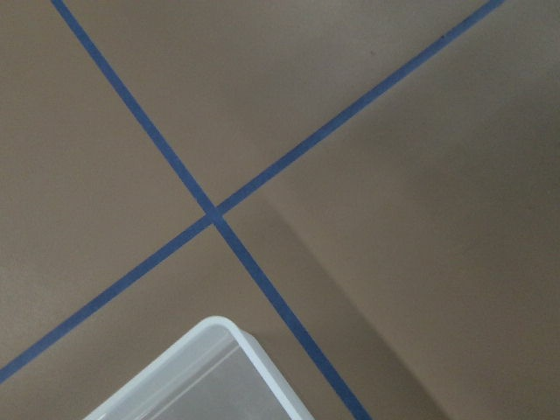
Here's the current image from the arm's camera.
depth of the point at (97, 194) 36.5 cm
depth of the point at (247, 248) 34.2 cm
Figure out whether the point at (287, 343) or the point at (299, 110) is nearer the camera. the point at (287, 343)
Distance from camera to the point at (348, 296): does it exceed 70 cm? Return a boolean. false
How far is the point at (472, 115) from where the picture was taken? 35.7 cm
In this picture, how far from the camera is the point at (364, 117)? 36.4 cm
